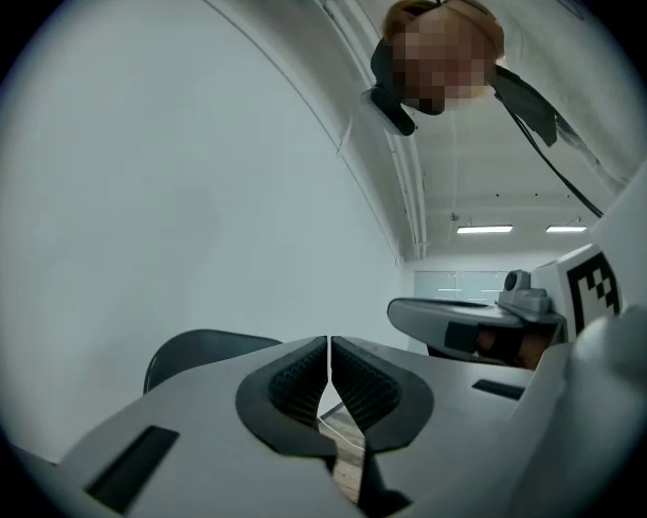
(1) What is the depth value of the surface at (448, 279)? A rough figure will do.
Solution: Roughly 3.3 m
(2) Tell me by how much the surface at (330, 211) is farther from the camera than the surface at (271, 300). A rough figure will do.
Solution: Roughly 0.4 m
(3) What depth does the camera see the surface at (344, 126) at? A rough figure will do.
Solution: Roughly 1.2 m
(4) depth from camera for the surface at (219, 153)
A rough figure will do.
Solution: Roughly 0.4 m
